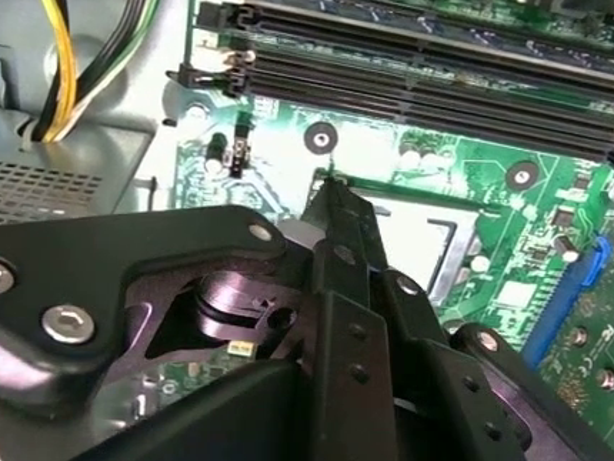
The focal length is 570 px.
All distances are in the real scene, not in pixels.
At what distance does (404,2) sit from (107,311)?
0.141 meters

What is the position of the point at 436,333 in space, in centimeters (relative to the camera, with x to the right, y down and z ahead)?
(2.7, 2.1, 11.6)

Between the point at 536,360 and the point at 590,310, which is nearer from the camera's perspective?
the point at 590,310

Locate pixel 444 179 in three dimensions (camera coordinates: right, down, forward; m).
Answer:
(0.050, -0.019, 0.209)

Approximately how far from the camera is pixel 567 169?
20.7 cm

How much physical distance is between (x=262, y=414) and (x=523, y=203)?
0.545 ft

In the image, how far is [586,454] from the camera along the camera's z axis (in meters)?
0.098

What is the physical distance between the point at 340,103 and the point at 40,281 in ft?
0.435

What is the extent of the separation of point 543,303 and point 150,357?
18.8 cm

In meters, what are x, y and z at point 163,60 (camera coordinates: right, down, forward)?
(-0.049, -0.058, 0.194)

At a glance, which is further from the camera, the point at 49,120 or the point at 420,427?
the point at 49,120

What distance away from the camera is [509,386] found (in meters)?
0.111

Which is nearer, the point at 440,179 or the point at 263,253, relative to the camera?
the point at 263,253

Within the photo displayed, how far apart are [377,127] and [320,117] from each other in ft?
0.066

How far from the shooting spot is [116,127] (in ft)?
0.673

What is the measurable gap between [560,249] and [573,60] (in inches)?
3.17

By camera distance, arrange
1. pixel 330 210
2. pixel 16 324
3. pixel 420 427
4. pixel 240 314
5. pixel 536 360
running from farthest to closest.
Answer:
1. pixel 536 360
2. pixel 330 210
3. pixel 240 314
4. pixel 420 427
5. pixel 16 324

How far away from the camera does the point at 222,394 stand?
0.256ft

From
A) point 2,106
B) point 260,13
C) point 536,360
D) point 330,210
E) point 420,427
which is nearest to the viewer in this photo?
point 420,427

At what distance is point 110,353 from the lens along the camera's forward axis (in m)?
0.071

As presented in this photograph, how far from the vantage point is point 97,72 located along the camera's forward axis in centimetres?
17.5

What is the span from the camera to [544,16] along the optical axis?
18.0 cm

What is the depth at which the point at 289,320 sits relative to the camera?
0.120 meters
